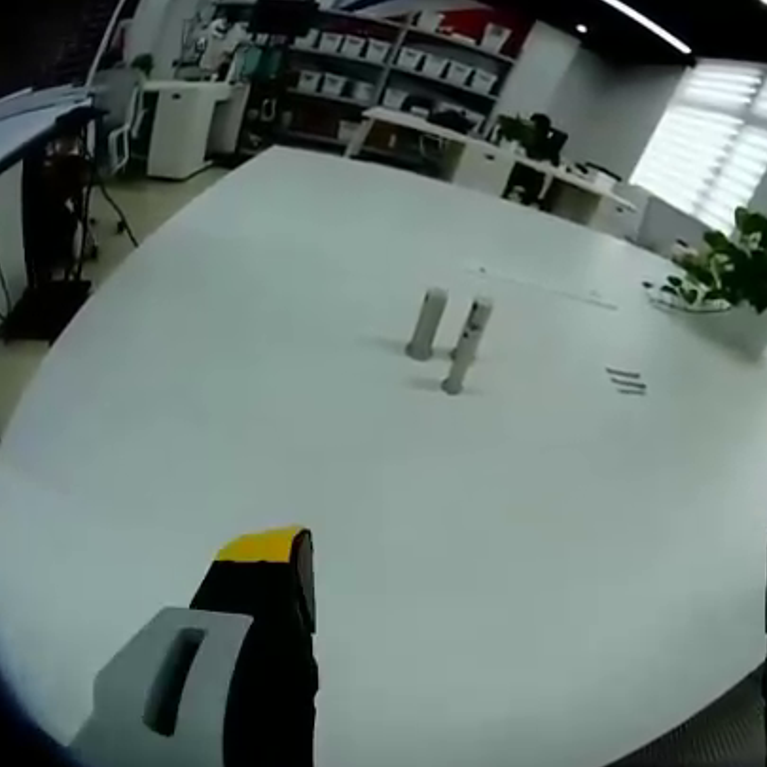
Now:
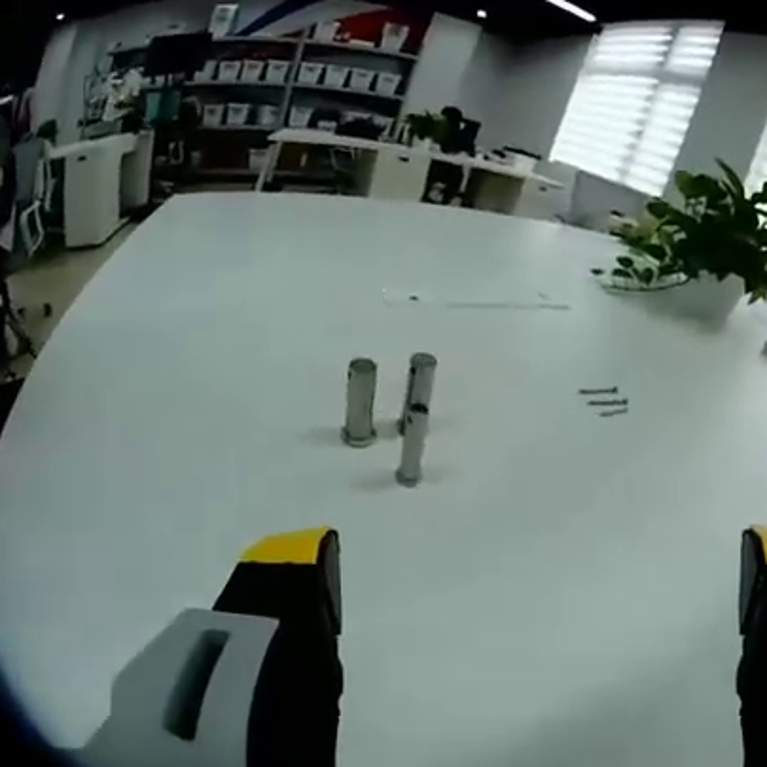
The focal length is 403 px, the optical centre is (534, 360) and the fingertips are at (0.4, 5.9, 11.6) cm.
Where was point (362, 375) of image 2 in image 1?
[435, 302]
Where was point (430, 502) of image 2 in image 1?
[467, 413]
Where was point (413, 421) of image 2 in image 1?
[465, 343]
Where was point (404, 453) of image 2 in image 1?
[451, 370]
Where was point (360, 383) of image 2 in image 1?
[432, 307]
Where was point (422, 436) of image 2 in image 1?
[469, 360]
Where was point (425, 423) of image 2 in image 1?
[473, 348]
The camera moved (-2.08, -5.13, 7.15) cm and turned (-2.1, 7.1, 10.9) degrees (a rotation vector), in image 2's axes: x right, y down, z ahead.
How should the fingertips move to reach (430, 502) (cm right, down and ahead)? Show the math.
Match in image 1: (467, 413)
Lens distortion: too large to triangulate
Depth ≈ 25.1 cm
Right of the camera ≈ -7.0 cm
Down from the camera ≈ 9.5 cm
From the fingertips = (right, down, depth) - fingertips = (-7.0, 9.5, 25.1) - (0.4, 5.9, 11.6) = (-7.4, 3.6, 13.5) cm
If I closed now, would that point be between the fingertips? no
